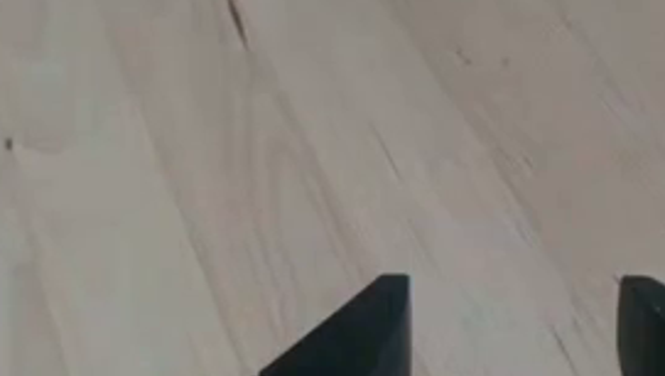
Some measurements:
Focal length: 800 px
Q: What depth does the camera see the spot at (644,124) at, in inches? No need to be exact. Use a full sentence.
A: In camera coordinates, the spot at (644,124) has a depth of 9 inches.
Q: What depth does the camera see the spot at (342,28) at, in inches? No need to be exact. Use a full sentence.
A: In camera coordinates, the spot at (342,28) has a depth of 11 inches.
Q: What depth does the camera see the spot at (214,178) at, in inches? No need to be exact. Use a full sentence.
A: In camera coordinates, the spot at (214,178) has a depth of 10 inches.
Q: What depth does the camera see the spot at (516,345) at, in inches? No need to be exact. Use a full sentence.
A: In camera coordinates, the spot at (516,345) has a depth of 9 inches.
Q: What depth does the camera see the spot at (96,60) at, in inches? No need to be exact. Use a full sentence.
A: In camera coordinates, the spot at (96,60) has a depth of 12 inches.
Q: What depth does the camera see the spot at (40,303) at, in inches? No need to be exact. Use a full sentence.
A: In camera coordinates, the spot at (40,303) has a depth of 10 inches.
